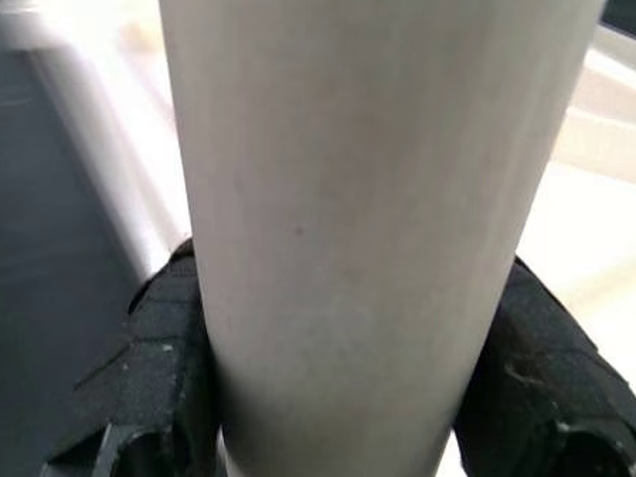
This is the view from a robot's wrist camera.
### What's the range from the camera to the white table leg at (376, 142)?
Roughly 4.8 cm.

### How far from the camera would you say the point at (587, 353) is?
Roughly 6.7 cm.

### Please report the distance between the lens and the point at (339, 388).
Roughly 6.2 cm.

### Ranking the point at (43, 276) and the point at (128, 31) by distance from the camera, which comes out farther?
The point at (128, 31).

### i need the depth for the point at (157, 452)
Roughly 5.8 cm.

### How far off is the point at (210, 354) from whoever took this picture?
Roughly 7.0 cm.

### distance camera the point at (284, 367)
Roughly 6.2 cm.

